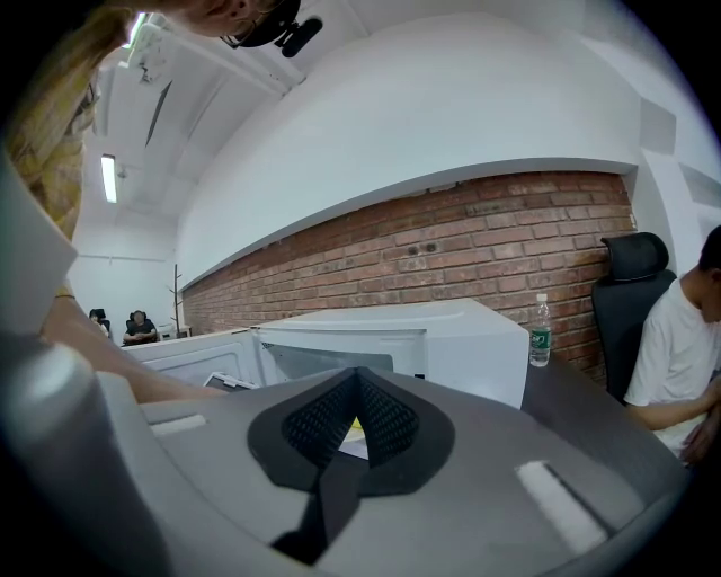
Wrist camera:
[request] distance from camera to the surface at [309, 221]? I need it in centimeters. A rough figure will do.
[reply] Approximately 79 centimeters
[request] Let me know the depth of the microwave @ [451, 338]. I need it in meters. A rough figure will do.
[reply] Approximately 0.14 meters
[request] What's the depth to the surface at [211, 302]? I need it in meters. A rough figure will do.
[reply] Approximately 1.65 meters
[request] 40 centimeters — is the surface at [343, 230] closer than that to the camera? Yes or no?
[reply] No
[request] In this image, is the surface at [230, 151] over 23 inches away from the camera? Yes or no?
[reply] Yes
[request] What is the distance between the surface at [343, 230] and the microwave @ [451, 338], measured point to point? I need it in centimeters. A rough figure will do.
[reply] Approximately 76 centimeters
